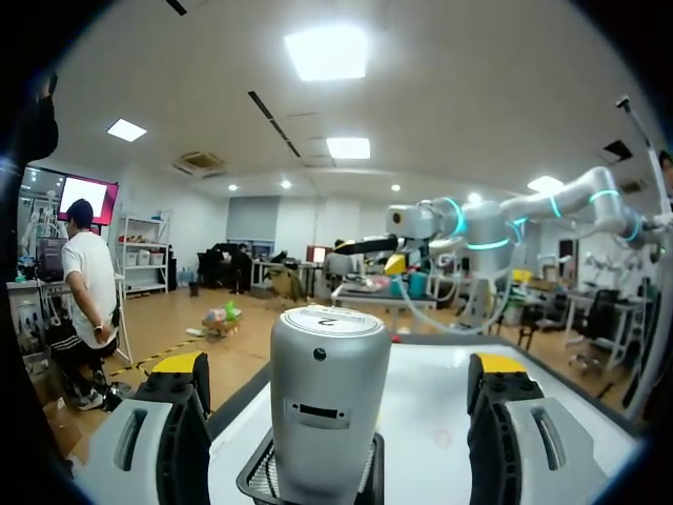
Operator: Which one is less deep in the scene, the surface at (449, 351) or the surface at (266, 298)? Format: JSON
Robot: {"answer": "surface at (449, 351)"}
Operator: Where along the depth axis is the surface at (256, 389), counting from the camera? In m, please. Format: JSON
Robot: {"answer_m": 0.30}
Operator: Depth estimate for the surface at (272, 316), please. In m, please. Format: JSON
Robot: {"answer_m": 3.25}
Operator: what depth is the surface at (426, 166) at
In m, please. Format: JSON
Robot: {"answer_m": 3.31}
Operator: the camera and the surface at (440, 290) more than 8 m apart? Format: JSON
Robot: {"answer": false}
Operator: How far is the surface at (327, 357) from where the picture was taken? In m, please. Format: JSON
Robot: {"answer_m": 0.07}
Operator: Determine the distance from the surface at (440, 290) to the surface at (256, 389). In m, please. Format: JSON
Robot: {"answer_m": 4.78}
